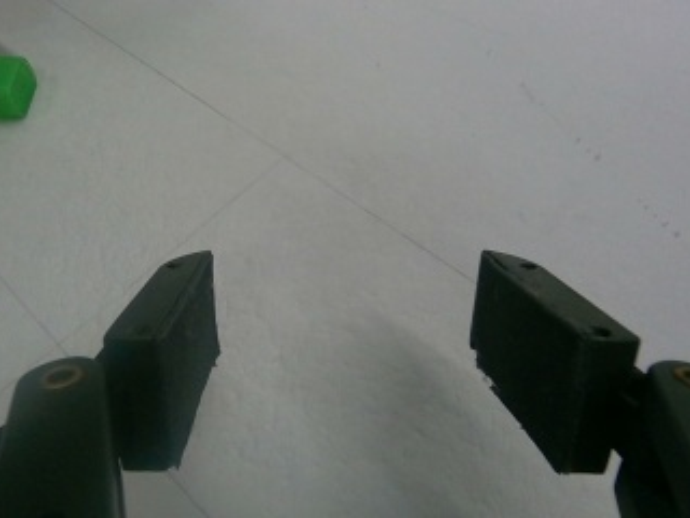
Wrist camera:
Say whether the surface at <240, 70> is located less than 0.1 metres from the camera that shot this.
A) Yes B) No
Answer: B
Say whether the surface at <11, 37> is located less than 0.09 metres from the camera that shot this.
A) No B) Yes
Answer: A
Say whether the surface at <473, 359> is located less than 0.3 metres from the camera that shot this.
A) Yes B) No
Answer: A
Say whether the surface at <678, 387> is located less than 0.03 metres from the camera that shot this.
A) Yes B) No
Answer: B
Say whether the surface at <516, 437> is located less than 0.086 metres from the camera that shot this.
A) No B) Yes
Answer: A
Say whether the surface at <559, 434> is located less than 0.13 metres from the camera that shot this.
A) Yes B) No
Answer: A
